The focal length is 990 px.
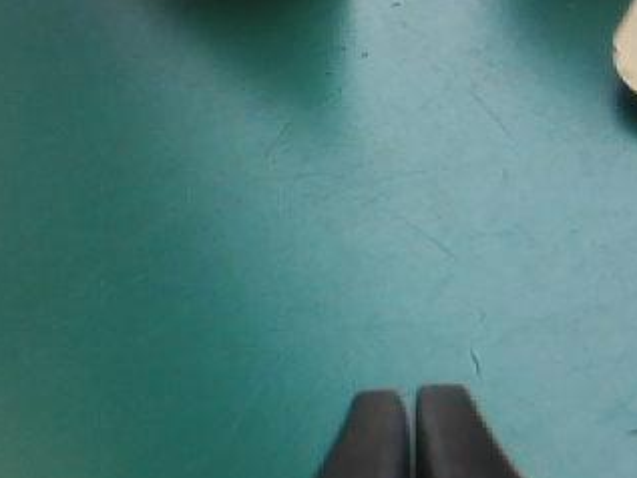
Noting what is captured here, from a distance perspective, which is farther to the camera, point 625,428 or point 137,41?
point 137,41

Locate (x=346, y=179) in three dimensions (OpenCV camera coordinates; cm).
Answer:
(1.0, -2.0, 33.9)

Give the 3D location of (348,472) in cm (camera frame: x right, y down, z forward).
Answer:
(0.3, 2.2, 9.6)

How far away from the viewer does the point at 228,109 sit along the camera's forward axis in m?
0.37

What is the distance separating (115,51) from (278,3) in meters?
0.07

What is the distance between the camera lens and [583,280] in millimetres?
296

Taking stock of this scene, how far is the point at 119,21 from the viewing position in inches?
16.31

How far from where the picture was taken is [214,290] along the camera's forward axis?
0.33m

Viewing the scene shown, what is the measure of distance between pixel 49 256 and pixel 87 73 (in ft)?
0.28

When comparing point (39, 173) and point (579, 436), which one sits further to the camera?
point (39, 173)

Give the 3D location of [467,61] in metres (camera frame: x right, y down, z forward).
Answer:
(0.054, -0.065, 0.357)

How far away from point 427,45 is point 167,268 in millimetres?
125

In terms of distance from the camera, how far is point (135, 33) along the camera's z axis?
408mm

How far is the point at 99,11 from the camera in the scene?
1.379 ft

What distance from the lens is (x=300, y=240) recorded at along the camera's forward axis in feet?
1.08

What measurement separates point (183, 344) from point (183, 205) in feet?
0.18

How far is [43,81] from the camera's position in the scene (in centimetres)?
40.4

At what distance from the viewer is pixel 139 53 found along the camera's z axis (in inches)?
15.73

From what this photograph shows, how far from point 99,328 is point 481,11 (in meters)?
0.18

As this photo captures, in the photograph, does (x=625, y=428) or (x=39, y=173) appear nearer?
(x=625, y=428)

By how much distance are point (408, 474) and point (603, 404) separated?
189mm
